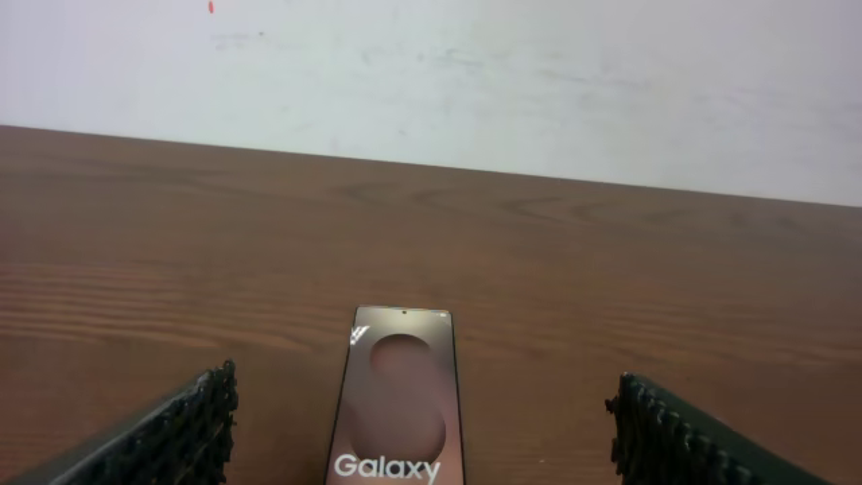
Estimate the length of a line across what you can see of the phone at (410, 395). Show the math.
Real span ~ 7.6 cm
Edges: (340, 395), (458, 395)
Apparent span = 458 - 340 = 118 px
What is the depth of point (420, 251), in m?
0.436
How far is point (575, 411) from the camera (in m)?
0.299
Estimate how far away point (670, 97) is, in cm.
60.7
